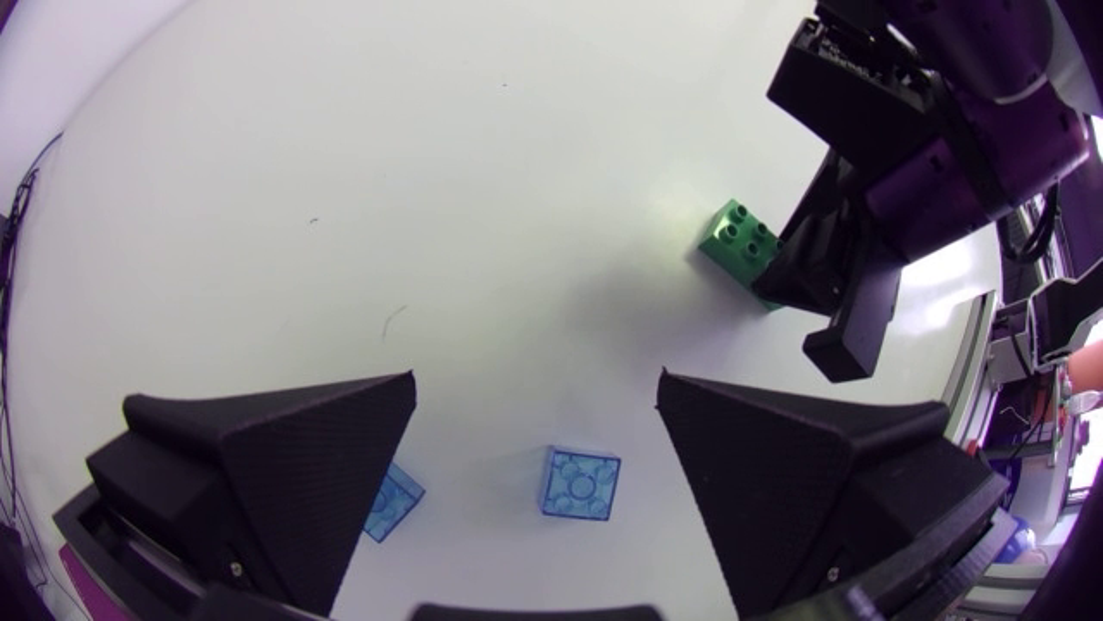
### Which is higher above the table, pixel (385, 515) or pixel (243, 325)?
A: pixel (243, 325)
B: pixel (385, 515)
B

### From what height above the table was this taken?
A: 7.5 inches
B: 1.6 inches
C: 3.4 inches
A

